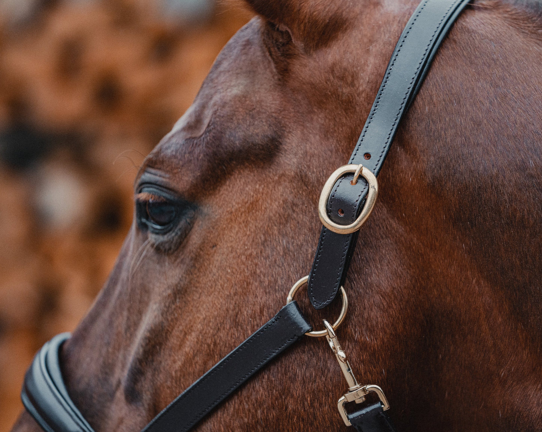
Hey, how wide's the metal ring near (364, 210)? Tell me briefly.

4.0cm, roughly.

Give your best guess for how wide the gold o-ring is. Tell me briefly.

It's about 4.8cm across.

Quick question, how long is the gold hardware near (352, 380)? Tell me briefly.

I'd say 8.3cm.

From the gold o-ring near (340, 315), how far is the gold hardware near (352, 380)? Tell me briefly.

They're about 5.0cm apart.

